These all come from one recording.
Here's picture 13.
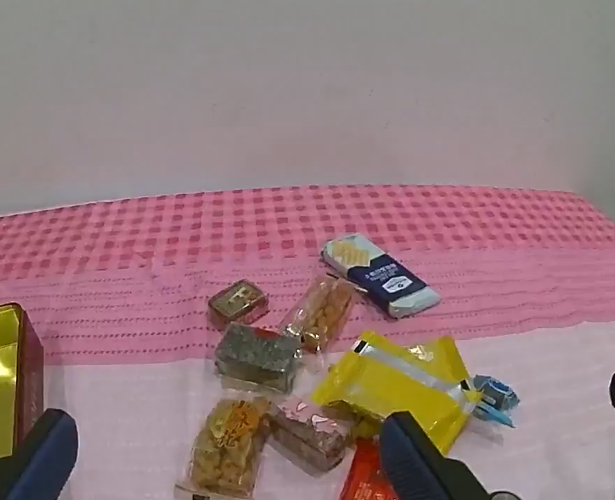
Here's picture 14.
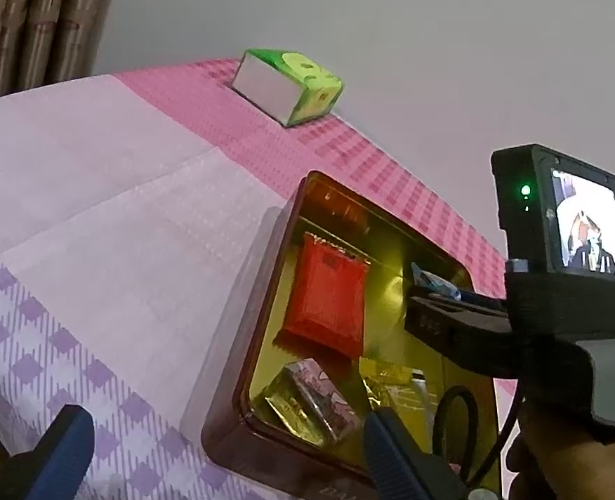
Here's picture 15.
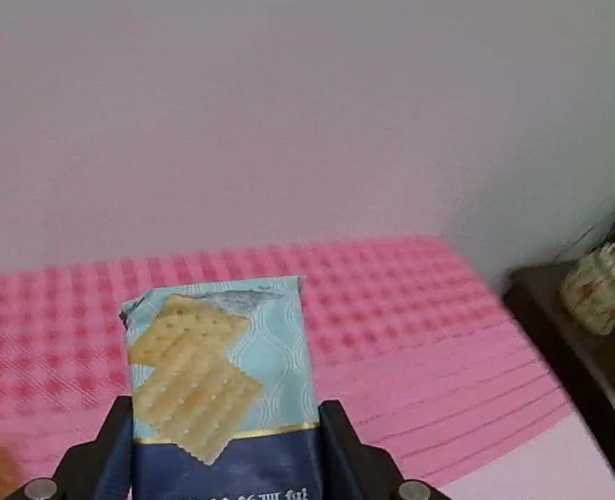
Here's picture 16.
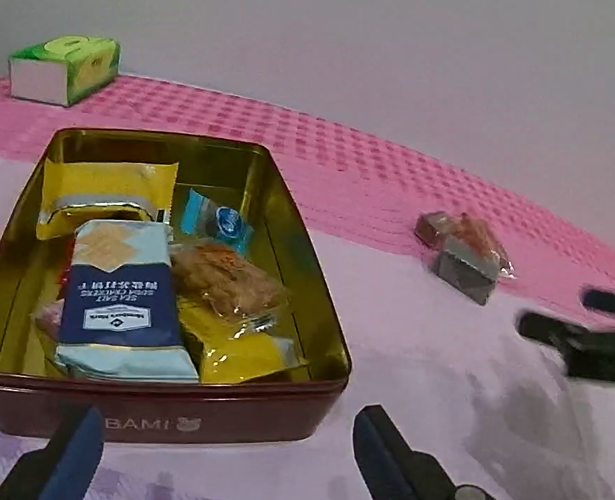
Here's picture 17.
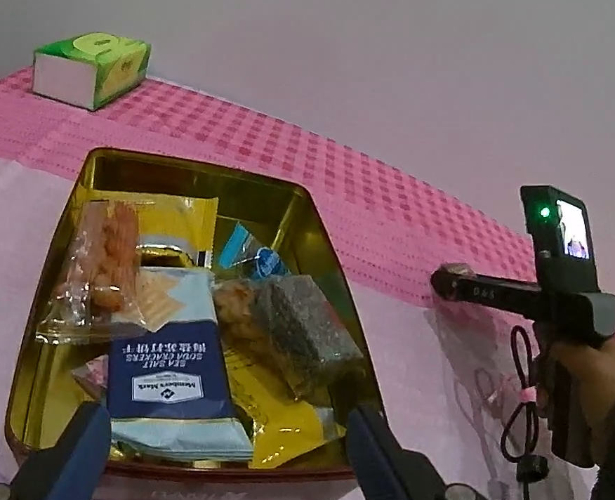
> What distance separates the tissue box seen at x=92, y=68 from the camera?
~15.7 inches
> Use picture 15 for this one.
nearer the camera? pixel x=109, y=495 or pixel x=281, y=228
Pixel x=109, y=495
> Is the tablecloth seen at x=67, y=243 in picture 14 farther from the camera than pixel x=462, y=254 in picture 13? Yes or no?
No
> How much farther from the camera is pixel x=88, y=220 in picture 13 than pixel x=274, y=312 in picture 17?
11.2 inches
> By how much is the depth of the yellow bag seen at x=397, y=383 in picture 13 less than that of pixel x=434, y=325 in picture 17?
4.2 inches
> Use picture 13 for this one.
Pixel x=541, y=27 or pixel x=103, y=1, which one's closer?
Pixel x=103, y=1
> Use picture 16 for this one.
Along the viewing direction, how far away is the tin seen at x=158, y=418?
~6.5 inches
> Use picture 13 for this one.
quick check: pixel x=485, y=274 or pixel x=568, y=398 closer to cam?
Pixel x=568, y=398
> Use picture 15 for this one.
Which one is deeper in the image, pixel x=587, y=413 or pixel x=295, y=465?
Pixel x=587, y=413
